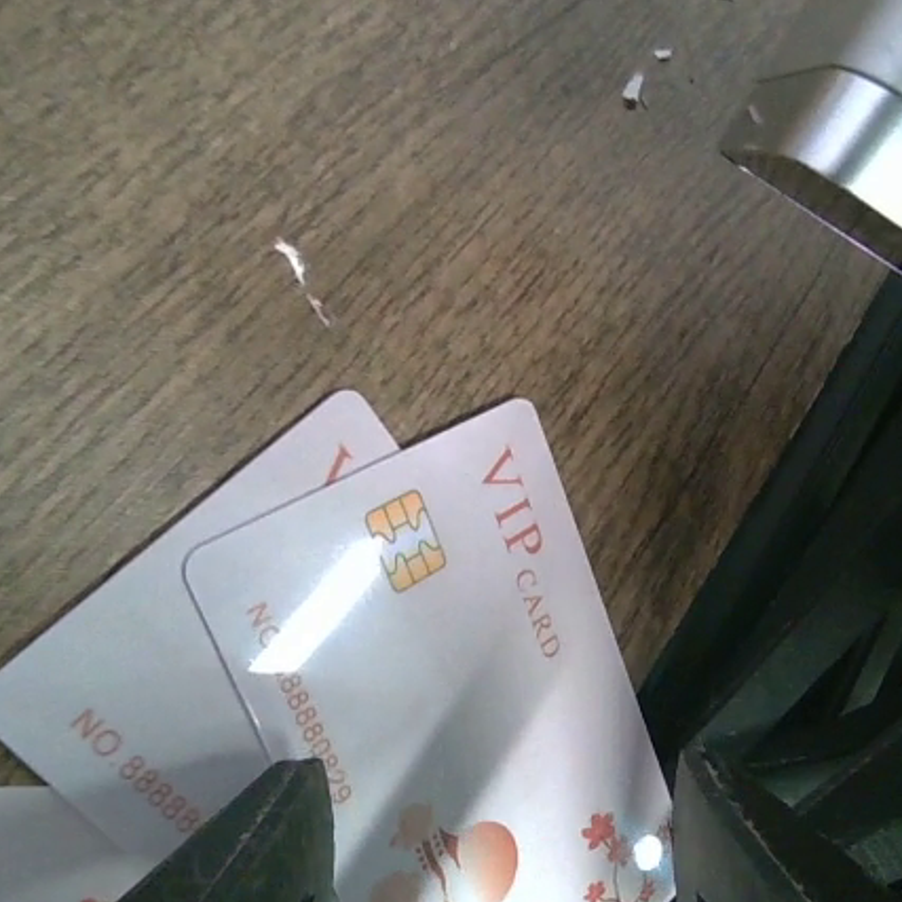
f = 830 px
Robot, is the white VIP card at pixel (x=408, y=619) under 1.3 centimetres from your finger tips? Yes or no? no
